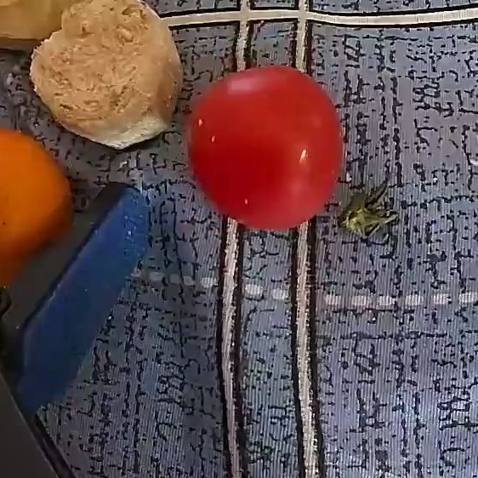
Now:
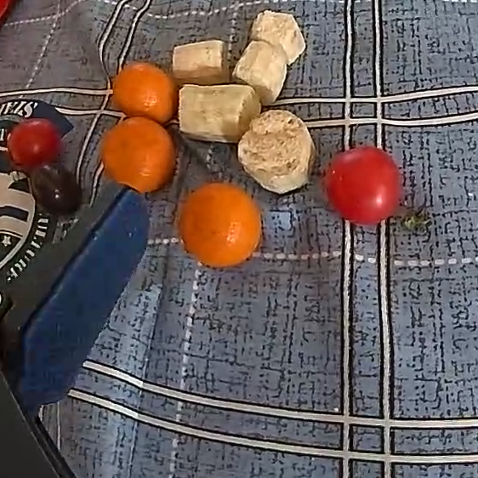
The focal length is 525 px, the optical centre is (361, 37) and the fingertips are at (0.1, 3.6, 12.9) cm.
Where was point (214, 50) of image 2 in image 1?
out of view
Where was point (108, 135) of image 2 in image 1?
out of view
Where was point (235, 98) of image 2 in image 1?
out of view
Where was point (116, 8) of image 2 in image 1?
out of view
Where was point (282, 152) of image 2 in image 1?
[106, 71]
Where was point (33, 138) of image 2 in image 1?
out of view
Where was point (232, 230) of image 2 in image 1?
[8, 214]
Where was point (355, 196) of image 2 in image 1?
[244, 164]
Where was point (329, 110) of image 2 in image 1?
out of view
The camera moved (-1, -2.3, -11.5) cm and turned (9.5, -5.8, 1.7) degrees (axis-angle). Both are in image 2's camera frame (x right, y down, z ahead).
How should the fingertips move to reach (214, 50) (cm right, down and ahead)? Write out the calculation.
Match in image 1: out of view, so can't triangulate
Depth by eye ≈ 26.8 cm
Right of the camera ≈ -7.7 cm
Down from the camera ≈ 0.7 cm
Offset = (right, down, depth) - fingertips = (-7.7, 0.7, 26.8) - (0.1, 3.6, 12.9) = (-7.8, -2.9, 13.9) cm
If I closed now, would that point be between the fingertips? no
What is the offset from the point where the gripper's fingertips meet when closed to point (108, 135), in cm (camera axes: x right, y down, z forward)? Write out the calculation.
Match in image 1: out of view, so can't triangulate
Depth by eye ≈ 22.9 cm
Right of the camera ≈ -12.2 cm
Down from the camera ≈ 4.7 cm
Offset = (right, down, depth) - fingertips = (-12.2, 4.7, 22.9) - (0.1, 3.6, 12.9) = (-12.3, 1.1, 10.0) cm
If I closed now, would that point be between the fingertips? no
